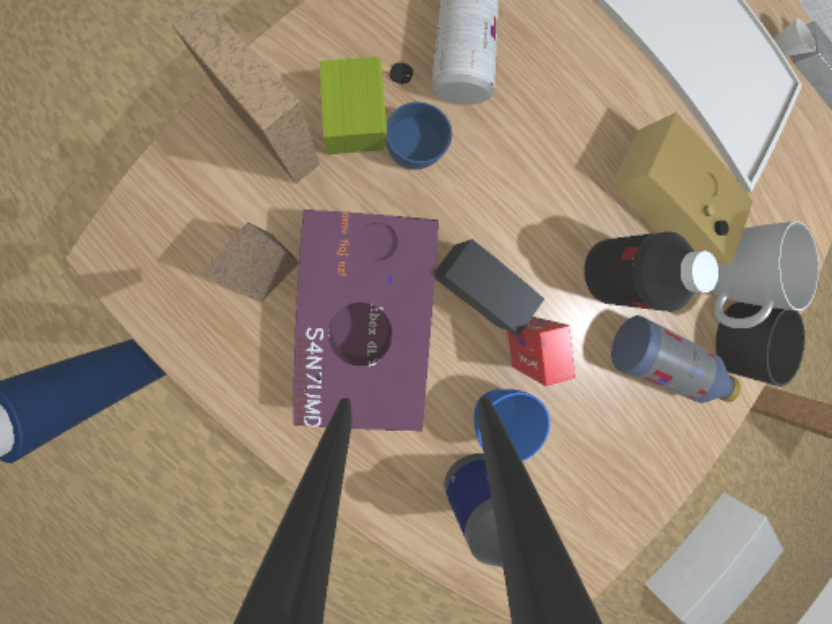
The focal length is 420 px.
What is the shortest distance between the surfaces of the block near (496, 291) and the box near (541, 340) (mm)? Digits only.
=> 4
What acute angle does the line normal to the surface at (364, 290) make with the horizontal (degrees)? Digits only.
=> 90
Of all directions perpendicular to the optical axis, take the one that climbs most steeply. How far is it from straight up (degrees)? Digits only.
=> 81
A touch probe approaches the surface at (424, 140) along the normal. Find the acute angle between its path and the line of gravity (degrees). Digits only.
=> 0
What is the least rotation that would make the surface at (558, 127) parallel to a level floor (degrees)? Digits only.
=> 0
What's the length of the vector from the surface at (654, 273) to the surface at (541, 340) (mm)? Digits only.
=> 101
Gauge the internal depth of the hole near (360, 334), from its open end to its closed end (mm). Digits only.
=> 40
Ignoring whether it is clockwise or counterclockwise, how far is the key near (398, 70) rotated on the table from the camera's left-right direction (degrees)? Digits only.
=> 19
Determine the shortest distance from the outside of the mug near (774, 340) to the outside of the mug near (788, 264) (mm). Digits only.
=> 7
